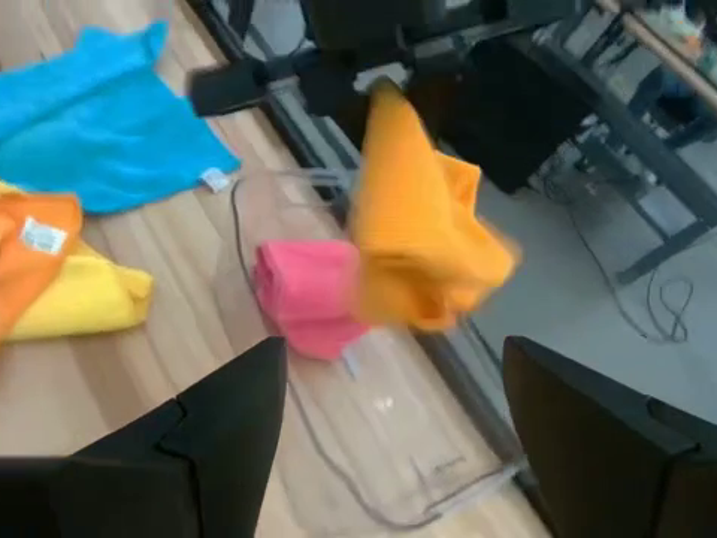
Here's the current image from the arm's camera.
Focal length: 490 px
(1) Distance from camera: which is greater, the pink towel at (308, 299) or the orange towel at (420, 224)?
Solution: the pink towel
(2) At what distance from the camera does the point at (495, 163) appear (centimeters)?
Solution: around 232.9 centimeters
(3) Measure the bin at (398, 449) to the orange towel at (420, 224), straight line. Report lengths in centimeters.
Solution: around 26.0 centimeters
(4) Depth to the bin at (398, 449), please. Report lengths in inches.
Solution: around 15.9 inches
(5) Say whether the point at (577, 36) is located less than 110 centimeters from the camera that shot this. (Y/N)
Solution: N
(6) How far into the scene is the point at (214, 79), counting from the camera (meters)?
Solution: around 0.232 meters
